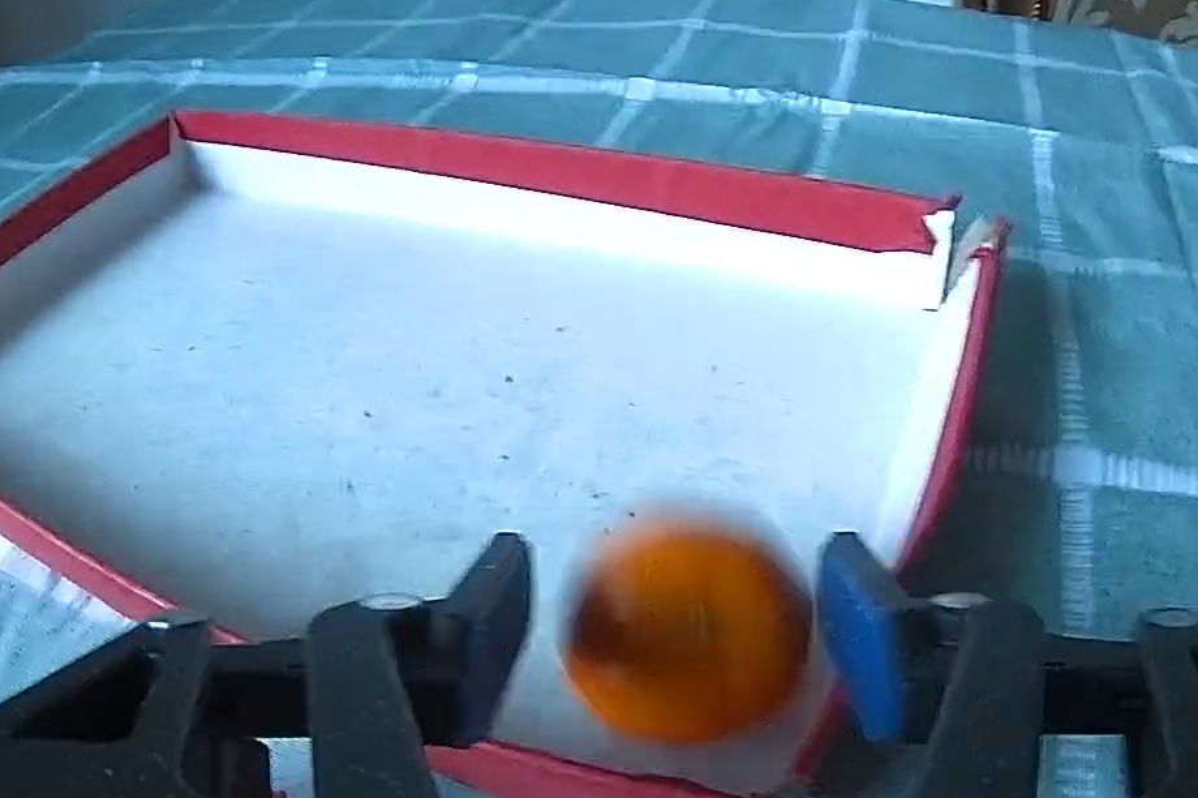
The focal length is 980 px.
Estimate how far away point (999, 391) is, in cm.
26.3
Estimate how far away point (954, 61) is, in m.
0.477
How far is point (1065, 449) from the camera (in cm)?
24.2
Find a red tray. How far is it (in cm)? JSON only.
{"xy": [956, 394], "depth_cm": 21.5}
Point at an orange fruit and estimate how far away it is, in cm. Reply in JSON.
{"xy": [685, 631], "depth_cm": 15.4}
